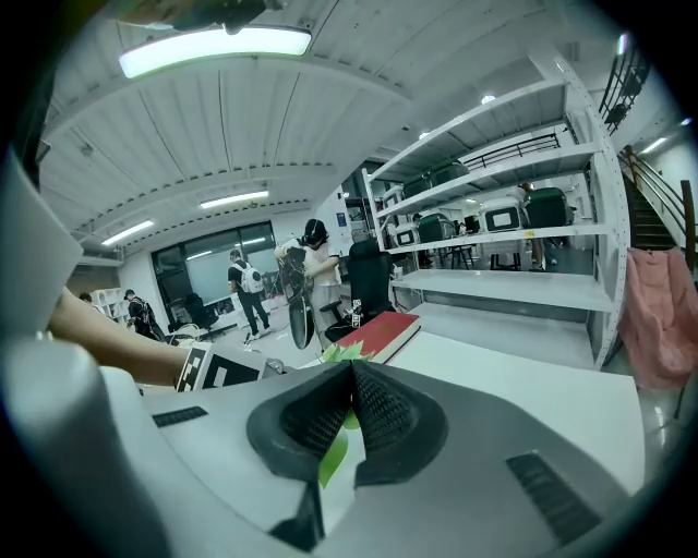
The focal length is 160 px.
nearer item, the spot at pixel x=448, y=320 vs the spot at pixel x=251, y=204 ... spot at pixel x=448, y=320
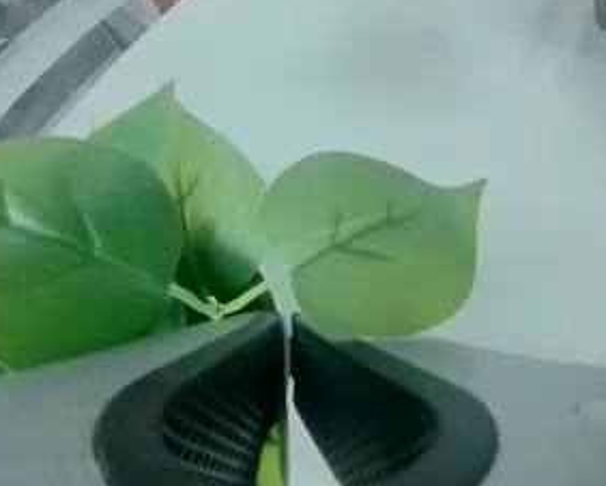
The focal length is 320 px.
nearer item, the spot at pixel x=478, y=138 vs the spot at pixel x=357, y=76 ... spot at pixel x=478, y=138
